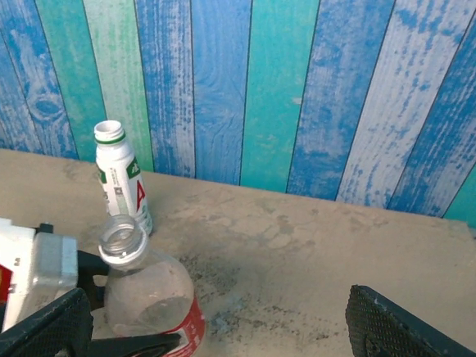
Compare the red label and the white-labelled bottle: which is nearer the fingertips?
The red label is the nearer one.
